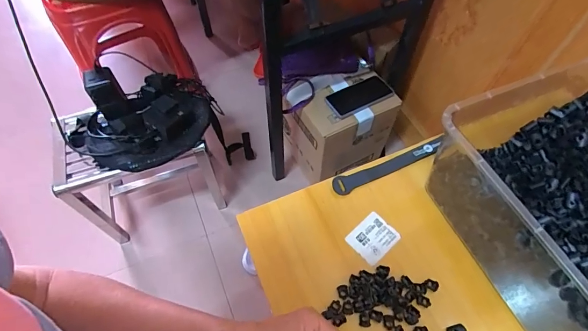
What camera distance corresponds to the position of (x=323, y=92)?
869 millimetres

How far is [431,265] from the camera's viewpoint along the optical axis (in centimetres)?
42.0

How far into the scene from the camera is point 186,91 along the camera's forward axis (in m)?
0.826

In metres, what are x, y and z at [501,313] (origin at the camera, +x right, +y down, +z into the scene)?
(0.238, 0.170, 0.388)

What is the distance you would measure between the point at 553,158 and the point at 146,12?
35.76 inches

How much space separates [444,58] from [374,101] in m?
0.228

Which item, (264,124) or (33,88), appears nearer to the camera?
(264,124)

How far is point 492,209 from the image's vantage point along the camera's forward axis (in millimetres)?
425

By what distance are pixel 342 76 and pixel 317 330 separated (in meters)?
0.733

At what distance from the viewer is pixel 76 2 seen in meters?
0.809

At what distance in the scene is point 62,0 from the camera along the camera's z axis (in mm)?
802

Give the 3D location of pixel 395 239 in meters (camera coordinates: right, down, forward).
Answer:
(0.133, 0.097, 0.440)

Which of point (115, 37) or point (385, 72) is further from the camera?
point (115, 37)

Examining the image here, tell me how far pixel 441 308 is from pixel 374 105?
54.9 centimetres

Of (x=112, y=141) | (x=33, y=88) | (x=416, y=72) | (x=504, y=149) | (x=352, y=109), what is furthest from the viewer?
(x=33, y=88)

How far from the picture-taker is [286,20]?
33.46 inches

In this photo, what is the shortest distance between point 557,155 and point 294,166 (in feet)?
2.334

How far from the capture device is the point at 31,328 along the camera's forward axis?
0.198m

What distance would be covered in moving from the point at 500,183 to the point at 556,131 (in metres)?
0.222

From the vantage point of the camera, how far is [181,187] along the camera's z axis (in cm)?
103.6

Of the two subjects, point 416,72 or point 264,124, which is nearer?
point 416,72

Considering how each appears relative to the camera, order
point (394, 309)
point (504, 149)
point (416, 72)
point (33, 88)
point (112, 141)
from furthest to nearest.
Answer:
1. point (33, 88)
2. point (416, 72)
3. point (112, 141)
4. point (504, 149)
5. point (394, 309)

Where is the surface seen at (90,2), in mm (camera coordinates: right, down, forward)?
(-485, -389, 806)
